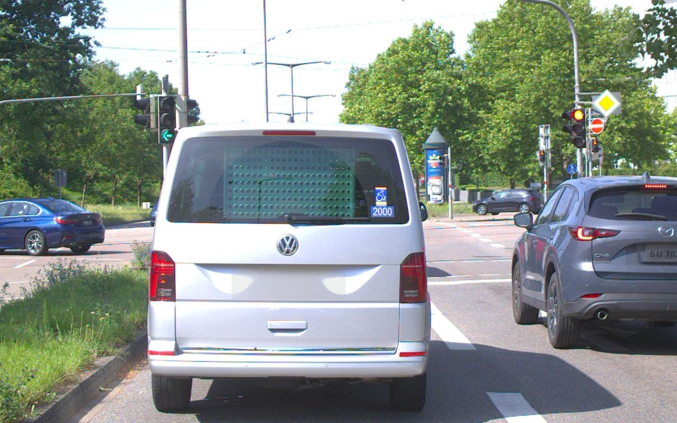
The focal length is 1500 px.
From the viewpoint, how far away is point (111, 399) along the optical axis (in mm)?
10877

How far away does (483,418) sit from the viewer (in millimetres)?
10014

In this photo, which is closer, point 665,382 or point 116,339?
point 665,382

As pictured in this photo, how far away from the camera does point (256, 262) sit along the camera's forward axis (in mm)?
9223

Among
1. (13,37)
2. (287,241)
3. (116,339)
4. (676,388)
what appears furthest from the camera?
(13,37)

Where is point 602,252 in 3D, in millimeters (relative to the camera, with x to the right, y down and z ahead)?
(2399, 368, 13667)

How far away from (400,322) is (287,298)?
71 cm

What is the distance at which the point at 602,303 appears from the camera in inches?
530

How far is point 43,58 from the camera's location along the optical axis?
7471 cm

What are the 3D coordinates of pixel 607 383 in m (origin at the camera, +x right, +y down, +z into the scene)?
(2.15, 1.37, 11.98)

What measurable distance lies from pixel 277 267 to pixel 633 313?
16.9 feet

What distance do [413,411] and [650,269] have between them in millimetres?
4406

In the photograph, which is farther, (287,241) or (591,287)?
(591,287)

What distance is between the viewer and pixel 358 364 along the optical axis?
9.23 meters

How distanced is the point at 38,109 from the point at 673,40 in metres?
52.7

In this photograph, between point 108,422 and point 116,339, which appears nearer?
point 108,422

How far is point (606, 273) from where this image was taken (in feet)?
44.5

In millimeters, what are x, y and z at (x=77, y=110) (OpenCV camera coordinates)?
(-13196, -5068, 76024)

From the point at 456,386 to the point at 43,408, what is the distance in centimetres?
358

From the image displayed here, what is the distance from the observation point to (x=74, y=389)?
34.2 feet

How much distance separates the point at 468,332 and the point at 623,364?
3.04 metres

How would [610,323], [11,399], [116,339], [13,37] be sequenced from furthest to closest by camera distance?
[13,37], [610,323], [116,339], [11,399]

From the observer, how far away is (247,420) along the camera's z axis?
9.75 meters
